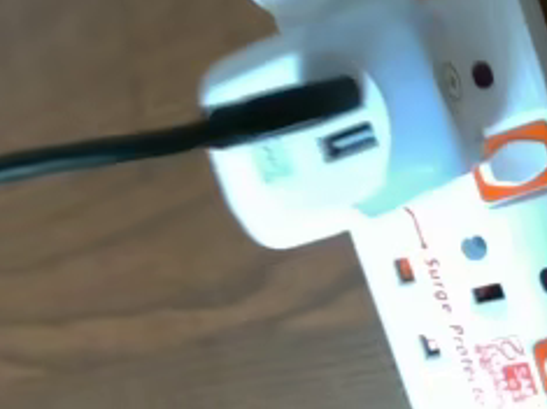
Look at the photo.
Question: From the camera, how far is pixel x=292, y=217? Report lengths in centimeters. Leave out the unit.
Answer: 18.7

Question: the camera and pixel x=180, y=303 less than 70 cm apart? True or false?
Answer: True

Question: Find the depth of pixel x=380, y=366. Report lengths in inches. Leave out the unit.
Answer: 9.8

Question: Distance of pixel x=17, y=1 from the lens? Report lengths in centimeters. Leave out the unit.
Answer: 30.9

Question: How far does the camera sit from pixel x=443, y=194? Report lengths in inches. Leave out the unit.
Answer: 7.5

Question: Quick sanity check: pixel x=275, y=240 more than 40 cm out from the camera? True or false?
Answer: False

